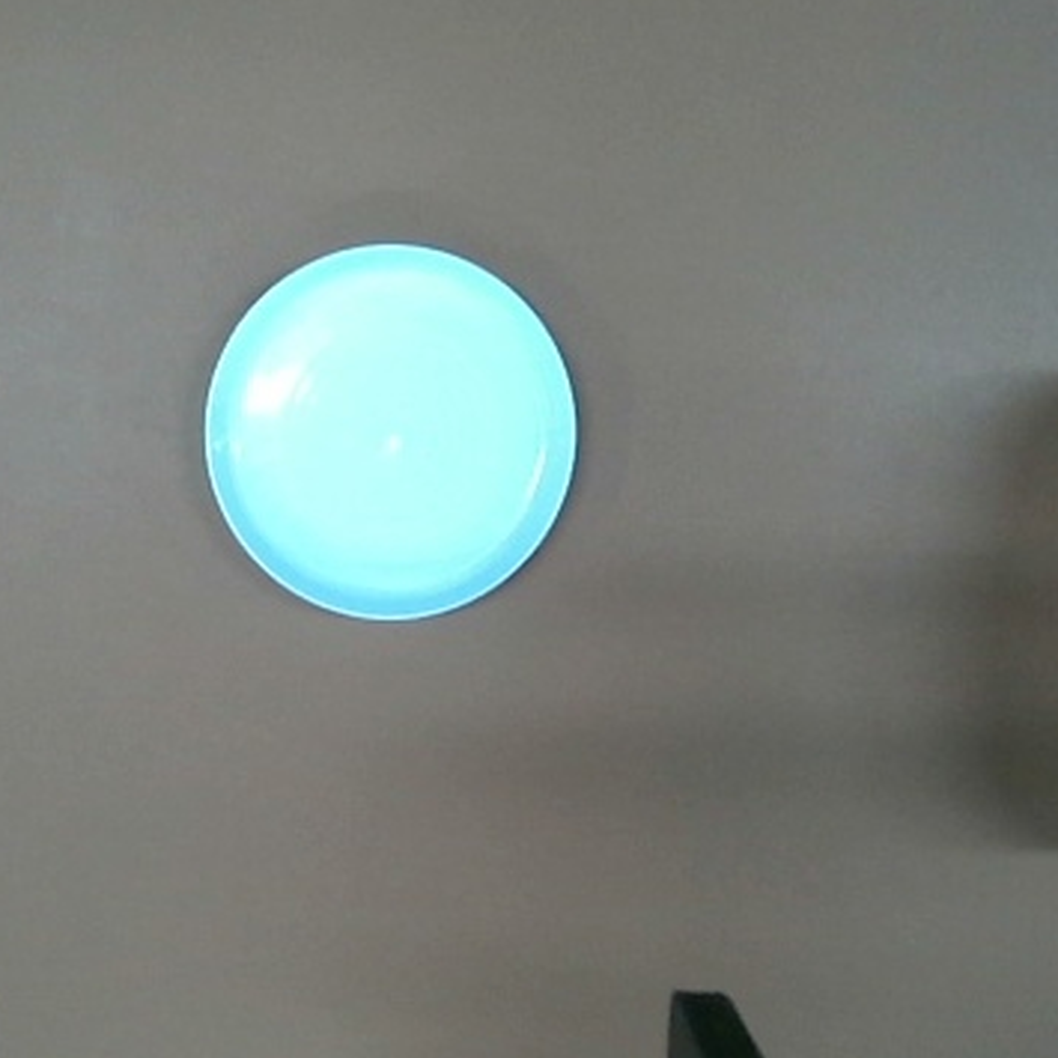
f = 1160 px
<question>Planning a pinch grasp: is the light blue plate narrower than the 46 cm finger gap? Yes or no?</question>
<answer>Yes</answer>
<question>Camera distance of the light blue plate? No need to be exact.</question>
<answer>59 cm</answer>
